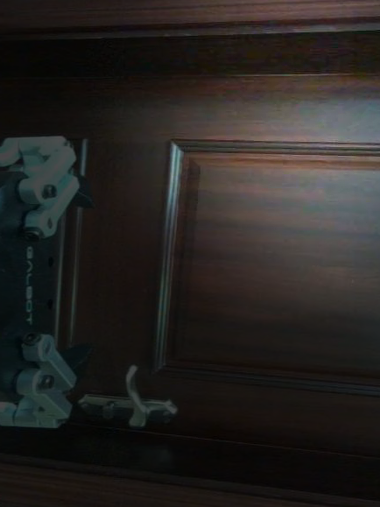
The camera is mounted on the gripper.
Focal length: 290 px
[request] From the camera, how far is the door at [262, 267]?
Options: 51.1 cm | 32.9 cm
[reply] 51.1 cm
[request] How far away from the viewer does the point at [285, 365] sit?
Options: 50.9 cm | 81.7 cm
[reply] 50.9 cm
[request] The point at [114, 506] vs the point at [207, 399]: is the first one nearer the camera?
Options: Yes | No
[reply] Yes
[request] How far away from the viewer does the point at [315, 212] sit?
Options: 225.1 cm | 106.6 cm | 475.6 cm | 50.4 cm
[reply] 50.4 cm
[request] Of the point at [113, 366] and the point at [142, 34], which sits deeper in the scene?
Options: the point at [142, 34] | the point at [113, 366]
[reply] the point at [113, 366]
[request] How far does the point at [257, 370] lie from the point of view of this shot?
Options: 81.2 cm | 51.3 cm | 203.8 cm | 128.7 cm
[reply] 51.3 cm
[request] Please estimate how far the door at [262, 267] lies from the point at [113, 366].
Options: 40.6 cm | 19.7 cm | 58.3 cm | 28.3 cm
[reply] 28.3 cm
